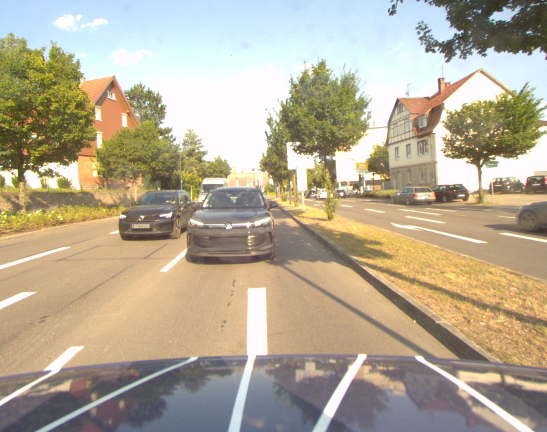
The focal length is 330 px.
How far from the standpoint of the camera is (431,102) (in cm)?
3705

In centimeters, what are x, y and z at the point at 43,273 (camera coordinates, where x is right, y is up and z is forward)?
(-496, -122, 682)

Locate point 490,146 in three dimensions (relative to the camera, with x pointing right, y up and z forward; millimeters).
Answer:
(13508, 4428, 21016)

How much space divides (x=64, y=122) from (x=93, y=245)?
8.20 m

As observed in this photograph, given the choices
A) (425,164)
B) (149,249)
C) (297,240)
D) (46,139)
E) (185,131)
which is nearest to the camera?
(149,249)

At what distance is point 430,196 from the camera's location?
2414 cm

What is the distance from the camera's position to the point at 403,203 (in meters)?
27.0

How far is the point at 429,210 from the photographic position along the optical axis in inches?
808

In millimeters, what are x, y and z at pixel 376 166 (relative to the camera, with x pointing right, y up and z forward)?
(15998, 7858, 51504)

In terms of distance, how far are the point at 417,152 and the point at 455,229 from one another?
2736 cm

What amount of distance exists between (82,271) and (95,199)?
2485 centimetres

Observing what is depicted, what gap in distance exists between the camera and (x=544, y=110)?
65.9ft

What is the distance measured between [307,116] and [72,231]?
37.5ft

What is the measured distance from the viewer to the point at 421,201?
24069 millimetres

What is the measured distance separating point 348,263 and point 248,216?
232 centimetres

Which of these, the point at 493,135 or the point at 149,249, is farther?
the point at 493,135

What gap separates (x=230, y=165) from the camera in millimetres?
49325

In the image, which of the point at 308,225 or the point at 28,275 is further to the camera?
the point at 308,225

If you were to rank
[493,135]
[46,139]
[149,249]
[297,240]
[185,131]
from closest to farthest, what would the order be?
1. [149,249]
2. [297,240]
3. [46,139]
4. [493,135]
5. [185,131]

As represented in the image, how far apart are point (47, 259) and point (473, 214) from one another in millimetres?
18366

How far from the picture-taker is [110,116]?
113 ft

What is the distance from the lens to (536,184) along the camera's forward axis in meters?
27.7
